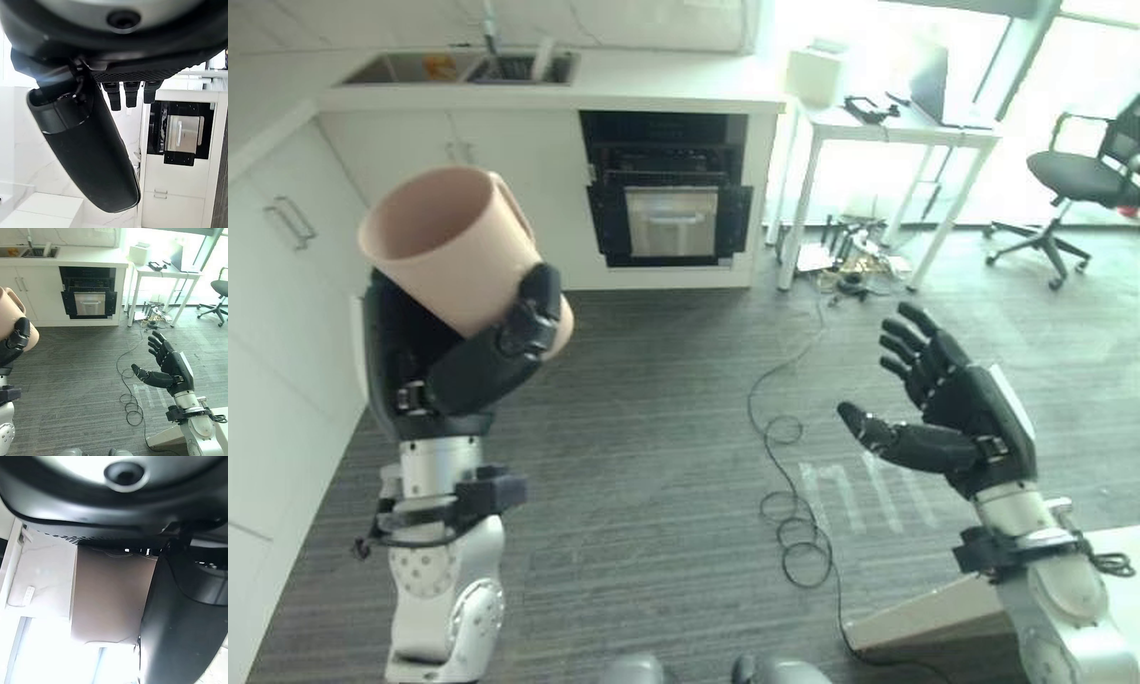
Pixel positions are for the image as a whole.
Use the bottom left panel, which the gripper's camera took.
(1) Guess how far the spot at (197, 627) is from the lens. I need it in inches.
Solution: 2 in
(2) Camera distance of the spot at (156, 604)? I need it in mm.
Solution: 70 mm
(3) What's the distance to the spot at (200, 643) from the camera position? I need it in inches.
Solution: 2 in
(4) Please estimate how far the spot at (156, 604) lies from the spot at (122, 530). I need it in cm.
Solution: 4 cm
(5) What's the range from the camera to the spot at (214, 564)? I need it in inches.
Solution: 2 in
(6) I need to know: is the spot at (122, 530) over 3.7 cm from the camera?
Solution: yes
